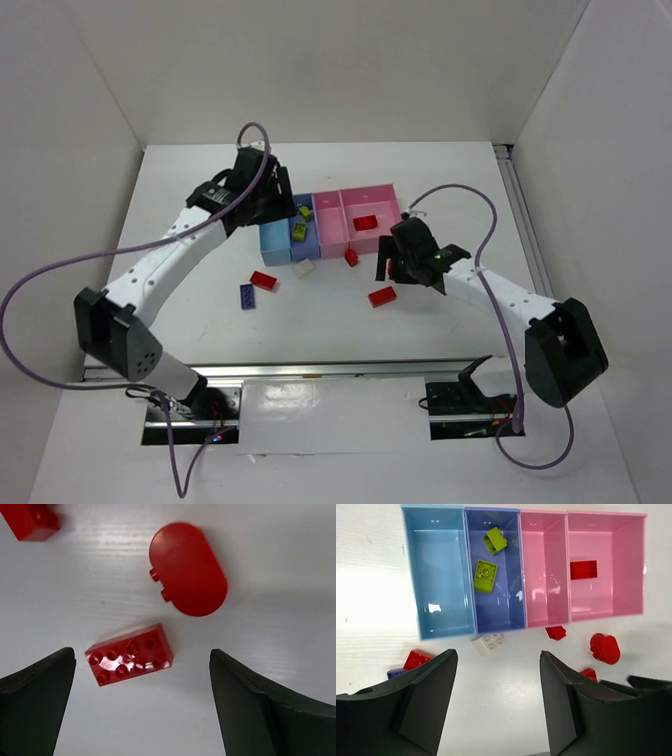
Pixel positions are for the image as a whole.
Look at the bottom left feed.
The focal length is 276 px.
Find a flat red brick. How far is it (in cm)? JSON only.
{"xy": [129, 655], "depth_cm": 21.1}
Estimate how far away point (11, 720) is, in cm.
8.5
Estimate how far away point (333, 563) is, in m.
0.18
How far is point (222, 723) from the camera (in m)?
0.12
